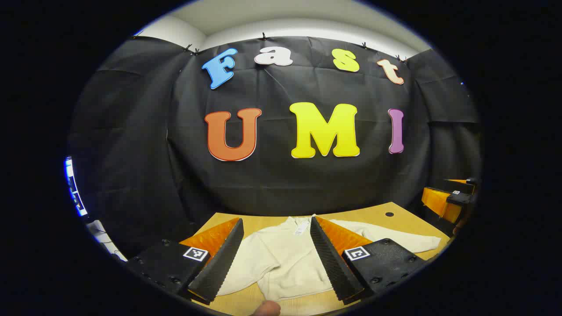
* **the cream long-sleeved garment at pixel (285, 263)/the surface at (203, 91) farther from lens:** the surface at (203, 91)
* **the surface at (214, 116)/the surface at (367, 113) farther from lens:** the surface at (214, 116)
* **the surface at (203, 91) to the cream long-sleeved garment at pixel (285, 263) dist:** 103.2 cm
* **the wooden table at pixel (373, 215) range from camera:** 56.7 cm
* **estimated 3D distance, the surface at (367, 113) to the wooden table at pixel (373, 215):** 59.6 cm
